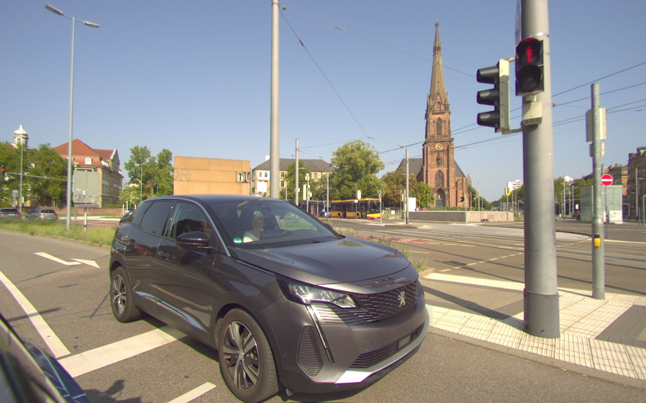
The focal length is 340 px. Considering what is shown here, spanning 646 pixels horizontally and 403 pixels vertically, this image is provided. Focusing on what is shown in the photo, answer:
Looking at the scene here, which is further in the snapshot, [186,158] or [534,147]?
[186,158]

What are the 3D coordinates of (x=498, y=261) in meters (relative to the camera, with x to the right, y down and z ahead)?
(5.21, 1.72, 9.67)

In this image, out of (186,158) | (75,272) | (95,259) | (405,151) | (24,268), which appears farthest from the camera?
(186,158)

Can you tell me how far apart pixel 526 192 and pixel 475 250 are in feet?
31.3

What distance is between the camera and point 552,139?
12.1 ft

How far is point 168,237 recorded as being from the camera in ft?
13.1

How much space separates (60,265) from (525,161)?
10.6 meters

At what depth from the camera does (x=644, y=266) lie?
860 centimetres

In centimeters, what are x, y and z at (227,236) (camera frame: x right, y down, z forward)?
(-123, 49, 458)

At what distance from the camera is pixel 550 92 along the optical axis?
3732 millimetres

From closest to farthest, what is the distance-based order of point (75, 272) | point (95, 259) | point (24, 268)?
point (75, 272) → point (24, 268) → point (95, 259)

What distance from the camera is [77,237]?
13.8m

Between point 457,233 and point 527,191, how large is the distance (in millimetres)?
20365

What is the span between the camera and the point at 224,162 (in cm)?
4243

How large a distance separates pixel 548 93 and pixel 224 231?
4246 millimetres

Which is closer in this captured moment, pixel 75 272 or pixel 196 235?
pixel 196 235

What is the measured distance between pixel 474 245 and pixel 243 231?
12.3m

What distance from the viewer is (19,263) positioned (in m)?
9.17

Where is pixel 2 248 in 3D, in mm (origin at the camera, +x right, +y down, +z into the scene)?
(-12234, 1810, 13001)

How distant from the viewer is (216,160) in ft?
138

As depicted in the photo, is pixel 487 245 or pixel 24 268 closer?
pixel 24 268

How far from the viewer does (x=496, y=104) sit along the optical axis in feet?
13.6

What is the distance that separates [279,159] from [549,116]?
6600 millimetres
